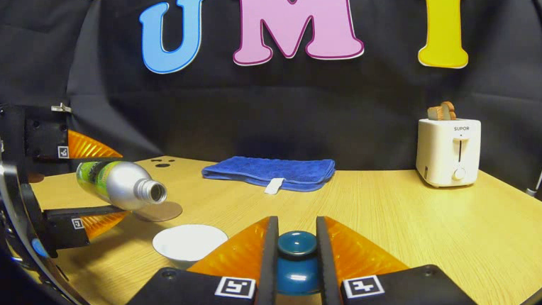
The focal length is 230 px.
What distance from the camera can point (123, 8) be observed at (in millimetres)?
761

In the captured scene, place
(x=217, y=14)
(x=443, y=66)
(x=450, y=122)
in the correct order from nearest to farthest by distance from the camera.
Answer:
(x=450, y=122), (x=443, y=66), (x=217, y=14)

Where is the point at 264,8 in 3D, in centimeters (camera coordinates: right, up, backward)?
(-3.3, 49.0, -56.1)

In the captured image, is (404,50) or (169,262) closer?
(169,262)

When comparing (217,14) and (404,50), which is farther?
(217,14)

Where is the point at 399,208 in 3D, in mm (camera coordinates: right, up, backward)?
(228, -125, -360)

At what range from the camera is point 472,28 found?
1.097 feet

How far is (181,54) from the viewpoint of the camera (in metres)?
0.723

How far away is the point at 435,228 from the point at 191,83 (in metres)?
0.842

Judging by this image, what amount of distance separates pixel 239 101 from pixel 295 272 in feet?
2.221

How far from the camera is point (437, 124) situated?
1.215 feet

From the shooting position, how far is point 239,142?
30.83 inches

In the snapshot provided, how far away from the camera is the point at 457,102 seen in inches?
17.76

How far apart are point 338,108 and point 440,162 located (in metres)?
0.333

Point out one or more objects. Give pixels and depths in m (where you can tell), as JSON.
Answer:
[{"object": "blue folded towel", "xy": [268, 172], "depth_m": 0.643}, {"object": "teal lid", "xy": [296, 264], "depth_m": 0.108}, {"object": "round brown coaster", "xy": [159, 211], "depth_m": 0.399}, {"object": "open white teacup", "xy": [189, 242]}, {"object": "white toaster", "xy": [448, 152], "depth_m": 0.351}, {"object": "wooden table", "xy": [479, 228]}]

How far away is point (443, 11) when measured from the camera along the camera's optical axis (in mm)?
350

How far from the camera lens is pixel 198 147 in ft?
2.824

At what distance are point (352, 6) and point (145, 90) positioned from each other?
88.7cm
